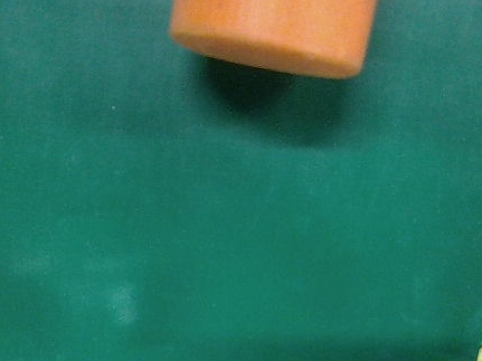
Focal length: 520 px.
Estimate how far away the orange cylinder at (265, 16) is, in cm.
11.7
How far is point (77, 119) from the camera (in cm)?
14.1
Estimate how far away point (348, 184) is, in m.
0.15
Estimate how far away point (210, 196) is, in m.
0.15
